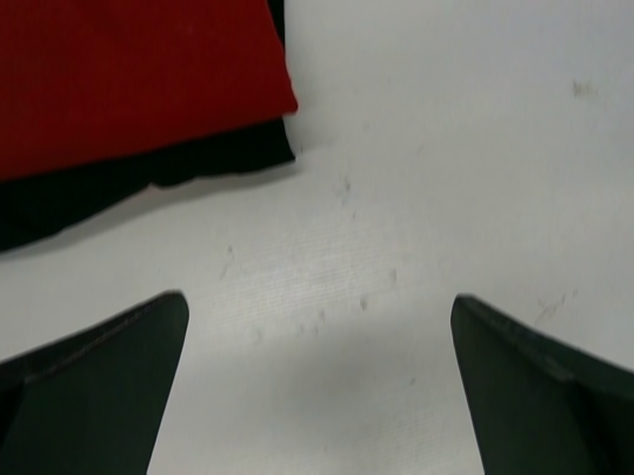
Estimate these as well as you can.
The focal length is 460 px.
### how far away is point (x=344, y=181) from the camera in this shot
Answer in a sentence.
In camera coordinates, point (x=344, y=181) has a depth of 13.2 inches.

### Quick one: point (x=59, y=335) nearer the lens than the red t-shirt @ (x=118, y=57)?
Nope.

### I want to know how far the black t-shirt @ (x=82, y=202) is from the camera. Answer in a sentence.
The camera's distance to the black t-shirt @ (x=82, y=202) comes out to 11.7 inches.

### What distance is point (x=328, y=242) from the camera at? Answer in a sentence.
The depth at point (x=328, y=242) is 13.0 inches.

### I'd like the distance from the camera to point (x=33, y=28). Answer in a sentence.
From the viewpoint of this photo, point (x=33, y=28) is 10.8 inches away.

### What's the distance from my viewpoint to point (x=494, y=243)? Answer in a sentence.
The range from the camera to point (x=494, y=243) is 12.8 inches.

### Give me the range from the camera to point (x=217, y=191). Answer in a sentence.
The camera is separated from point (x=217, y=191) by 13.4 inches.

